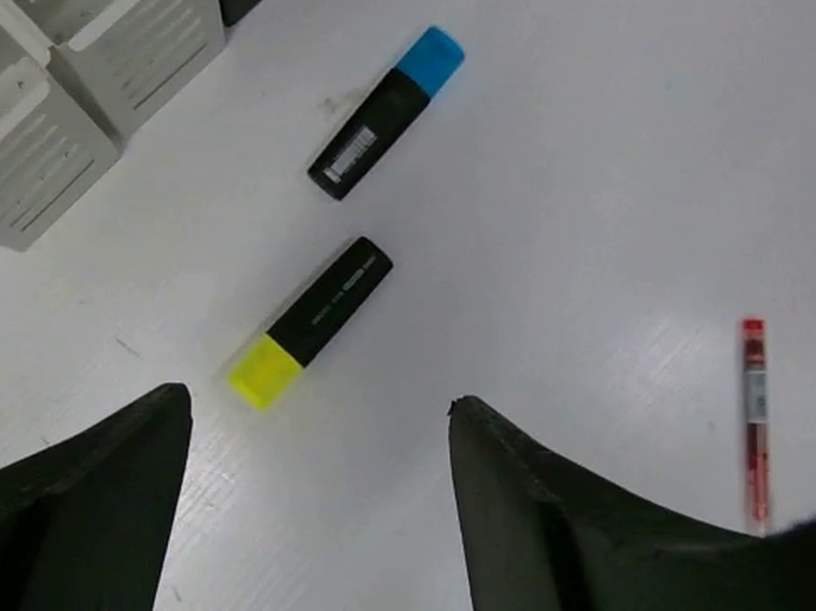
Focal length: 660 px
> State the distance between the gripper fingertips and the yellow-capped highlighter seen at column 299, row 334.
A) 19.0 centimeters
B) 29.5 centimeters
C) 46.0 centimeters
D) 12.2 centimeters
A)
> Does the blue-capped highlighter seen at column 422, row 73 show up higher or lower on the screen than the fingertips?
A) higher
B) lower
A)
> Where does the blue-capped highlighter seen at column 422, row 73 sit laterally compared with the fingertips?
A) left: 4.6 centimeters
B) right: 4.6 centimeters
B)
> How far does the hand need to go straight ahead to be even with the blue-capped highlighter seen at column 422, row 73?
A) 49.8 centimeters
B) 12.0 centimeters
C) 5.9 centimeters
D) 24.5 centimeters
D)
